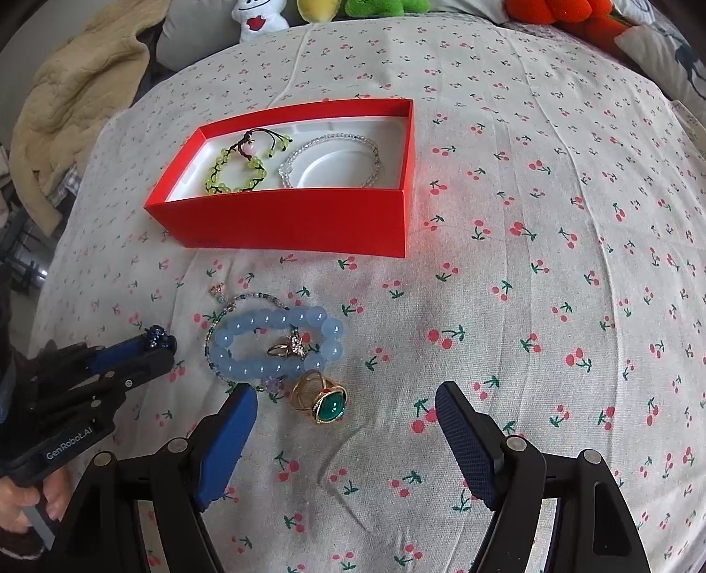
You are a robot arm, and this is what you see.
<question>What is the range offset of point (251,137) behind point (572,394), in cm?</question>
<answer>Point (251,137) sits 8.2cm further back.</answer>
<question>Which one is closer up, point (156,225) or point (205,449)?</question>
<answer>Point (205,449), by the look of it.</answer>
<question>Is the camera closer to point (446,525) than to point (451,150)? (yes/no)</question>
<answer>Yes</answer>
<question>Does point (264,141) fall at a range of less than 30cm from the camera? (yes/no)</question>
<answer>Yes</answer>
<question>Next, the distance between point (451,150) and point (205,449). Use cm.</question>
<answer>Around 23.9cm, point to point.</answer>
